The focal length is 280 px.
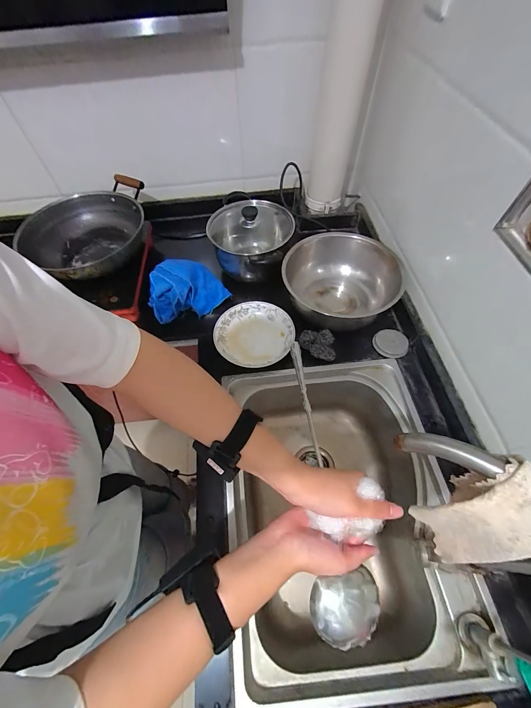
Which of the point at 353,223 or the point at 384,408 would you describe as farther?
the point at 353,223

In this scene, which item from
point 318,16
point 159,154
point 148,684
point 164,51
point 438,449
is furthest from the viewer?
point 159,154

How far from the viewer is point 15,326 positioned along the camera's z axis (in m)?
0.225

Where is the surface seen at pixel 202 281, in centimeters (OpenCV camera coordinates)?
(-16.6, -18.8, 75.5)

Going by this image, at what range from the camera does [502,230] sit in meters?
0.442

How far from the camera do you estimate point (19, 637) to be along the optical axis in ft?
0.761

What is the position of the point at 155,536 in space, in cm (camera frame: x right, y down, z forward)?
(-23.9, 39.8, 59.3)

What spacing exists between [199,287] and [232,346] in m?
0.191

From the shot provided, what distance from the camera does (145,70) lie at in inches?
22.88

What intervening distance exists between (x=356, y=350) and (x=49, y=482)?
61.5 cm

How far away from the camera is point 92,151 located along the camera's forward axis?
0.888m

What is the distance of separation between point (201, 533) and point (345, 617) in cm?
27.2

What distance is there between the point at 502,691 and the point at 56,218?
126.5 cm

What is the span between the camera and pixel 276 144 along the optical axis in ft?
2.686

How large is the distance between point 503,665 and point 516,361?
2.166ft

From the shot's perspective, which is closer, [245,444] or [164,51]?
[245,444]

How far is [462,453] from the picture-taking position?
27.6 cm

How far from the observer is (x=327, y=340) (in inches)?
25.86

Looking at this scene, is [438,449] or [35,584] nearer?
[35,584]

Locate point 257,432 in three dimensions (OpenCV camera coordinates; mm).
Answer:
(-9, 89, 316)

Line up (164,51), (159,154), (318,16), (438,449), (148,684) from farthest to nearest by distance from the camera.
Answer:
(159,154) → (318,16) → (164,51) → (438,449) → (148,684)

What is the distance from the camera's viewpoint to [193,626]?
246 millimetres

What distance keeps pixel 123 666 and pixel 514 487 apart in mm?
359
